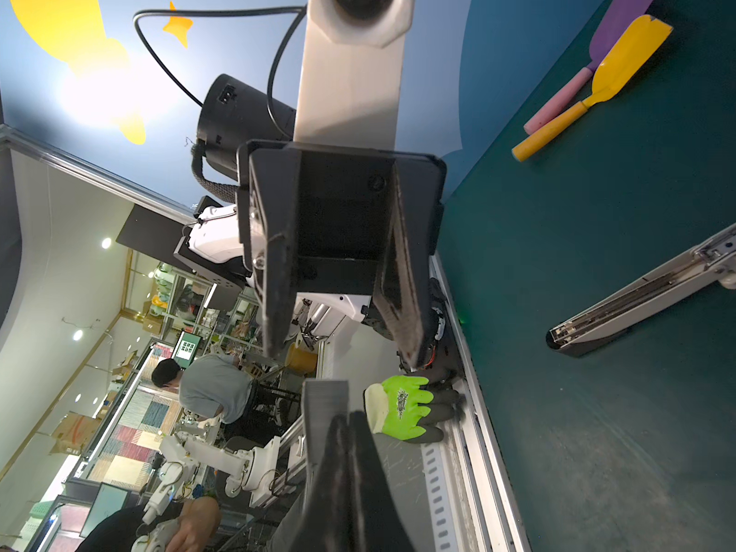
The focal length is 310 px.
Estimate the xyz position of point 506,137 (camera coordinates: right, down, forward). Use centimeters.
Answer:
(25.8, -24.6, 59.3)

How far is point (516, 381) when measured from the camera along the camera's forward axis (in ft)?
1.34

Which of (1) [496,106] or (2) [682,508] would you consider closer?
(2) [682,508]

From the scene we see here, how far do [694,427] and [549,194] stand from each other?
29.1cm

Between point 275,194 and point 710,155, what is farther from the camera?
point 710,155

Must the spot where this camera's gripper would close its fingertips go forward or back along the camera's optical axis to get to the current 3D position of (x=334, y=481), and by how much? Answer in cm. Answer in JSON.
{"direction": "back", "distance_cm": 2.7}

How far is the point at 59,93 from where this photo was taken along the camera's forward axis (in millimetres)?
564

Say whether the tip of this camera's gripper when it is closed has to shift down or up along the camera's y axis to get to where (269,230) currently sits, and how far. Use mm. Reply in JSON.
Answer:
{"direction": "up", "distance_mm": 60}

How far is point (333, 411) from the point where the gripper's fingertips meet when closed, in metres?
0.009

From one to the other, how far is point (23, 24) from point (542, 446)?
3.338 feet

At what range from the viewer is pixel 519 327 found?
1.410ft

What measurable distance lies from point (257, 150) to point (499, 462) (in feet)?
1.36

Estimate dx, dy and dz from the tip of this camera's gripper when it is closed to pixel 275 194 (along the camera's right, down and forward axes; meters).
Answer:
(-0.027, -0.073, 0.018)

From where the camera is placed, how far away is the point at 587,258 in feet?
1.25

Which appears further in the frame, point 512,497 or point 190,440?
point 190,440

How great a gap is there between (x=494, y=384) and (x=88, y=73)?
2.919 ft

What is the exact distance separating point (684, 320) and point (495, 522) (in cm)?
26.5

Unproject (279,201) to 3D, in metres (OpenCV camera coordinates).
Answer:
(-0.034, -0.027, 0.114)

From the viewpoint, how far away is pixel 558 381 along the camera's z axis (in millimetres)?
364

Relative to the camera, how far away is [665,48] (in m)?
0.38

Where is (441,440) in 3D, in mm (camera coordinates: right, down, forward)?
(102, 216, 467)

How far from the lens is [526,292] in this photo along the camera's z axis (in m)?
0.44

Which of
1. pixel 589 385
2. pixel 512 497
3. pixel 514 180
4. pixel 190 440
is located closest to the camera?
pixel 589 385

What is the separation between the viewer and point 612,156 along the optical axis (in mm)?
396

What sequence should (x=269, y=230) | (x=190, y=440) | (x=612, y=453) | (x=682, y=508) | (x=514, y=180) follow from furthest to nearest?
(x=190, y=440) > (x=514, y=180) > (x=612, y=453) > (x=682, y=508) > (x=269, y=230)

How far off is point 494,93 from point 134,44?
2.294 feet

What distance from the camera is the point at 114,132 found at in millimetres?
624
